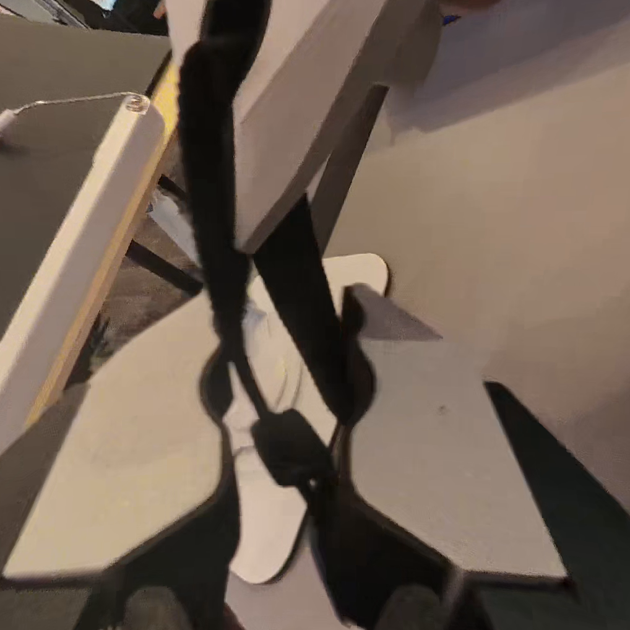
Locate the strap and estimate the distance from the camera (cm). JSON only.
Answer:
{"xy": [214, 187], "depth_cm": 9.4}

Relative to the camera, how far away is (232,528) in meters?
0.08

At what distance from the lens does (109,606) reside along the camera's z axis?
60 millimetres

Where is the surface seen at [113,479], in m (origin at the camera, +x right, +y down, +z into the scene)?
(-0.030, 0.025, 0.071)

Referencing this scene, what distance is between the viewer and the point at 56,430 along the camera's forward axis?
0.260 ft

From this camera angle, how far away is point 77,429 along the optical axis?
0.08m

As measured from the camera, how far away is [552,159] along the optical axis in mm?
289

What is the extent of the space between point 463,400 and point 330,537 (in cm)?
18.5

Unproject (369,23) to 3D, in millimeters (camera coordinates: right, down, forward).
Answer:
(8, -46, 82)

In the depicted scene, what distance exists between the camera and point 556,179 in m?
0.28

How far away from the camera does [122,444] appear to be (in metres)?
0.08

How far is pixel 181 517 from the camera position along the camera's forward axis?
0.07 m

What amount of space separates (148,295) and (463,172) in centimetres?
269.8

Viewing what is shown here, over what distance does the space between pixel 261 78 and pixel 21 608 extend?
0.08 m
